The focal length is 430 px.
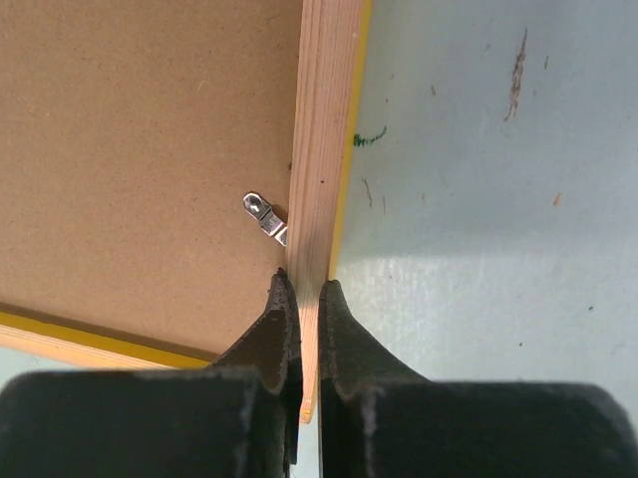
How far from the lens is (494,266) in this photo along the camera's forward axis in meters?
0.149

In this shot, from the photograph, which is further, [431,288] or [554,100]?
[431,288]

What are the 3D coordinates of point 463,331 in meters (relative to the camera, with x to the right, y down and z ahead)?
(0.055, 0.035, 0.164)

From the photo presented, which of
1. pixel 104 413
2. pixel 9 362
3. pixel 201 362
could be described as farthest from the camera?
pixel 9 362

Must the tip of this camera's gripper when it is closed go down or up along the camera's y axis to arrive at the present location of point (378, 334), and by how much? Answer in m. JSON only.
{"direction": "down", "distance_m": 0.021}

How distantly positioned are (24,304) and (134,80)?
12.9 centimetres

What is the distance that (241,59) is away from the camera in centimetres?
13.3

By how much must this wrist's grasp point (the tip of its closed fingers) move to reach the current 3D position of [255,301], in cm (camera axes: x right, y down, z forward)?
(-2.2, 0.8, 2.1)

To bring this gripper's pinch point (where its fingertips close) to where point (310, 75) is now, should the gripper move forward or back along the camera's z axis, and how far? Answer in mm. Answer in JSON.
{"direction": "back", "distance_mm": 20}

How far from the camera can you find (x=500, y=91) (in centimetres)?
12.4

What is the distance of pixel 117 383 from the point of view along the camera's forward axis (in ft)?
0.108

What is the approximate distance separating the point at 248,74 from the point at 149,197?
0.061 m

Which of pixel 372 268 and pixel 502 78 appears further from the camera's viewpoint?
pixel 372 268

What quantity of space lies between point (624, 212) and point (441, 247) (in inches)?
2.20

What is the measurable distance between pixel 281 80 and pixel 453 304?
9.9 cm

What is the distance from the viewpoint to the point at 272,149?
0.468ft

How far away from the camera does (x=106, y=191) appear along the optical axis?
0.164 m

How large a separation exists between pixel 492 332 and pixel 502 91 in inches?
3.43

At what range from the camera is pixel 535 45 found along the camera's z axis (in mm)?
117

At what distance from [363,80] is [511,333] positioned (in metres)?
0.106

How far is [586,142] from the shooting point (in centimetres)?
12.6

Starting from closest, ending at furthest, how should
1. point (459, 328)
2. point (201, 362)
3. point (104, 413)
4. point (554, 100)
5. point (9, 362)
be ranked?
point (104, 413) → point (554, 100) → point (459, 328) → point (201, 362) → point (9, 362)

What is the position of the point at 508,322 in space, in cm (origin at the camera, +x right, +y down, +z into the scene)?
(7.0, 3.1, 15.8)

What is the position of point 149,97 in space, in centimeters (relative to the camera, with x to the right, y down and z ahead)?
(-5.8, -4.8, 14.4)

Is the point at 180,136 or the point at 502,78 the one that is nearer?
the point at 502,78

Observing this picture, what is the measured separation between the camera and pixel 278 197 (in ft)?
0.491

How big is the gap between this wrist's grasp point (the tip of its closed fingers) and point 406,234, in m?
0.038
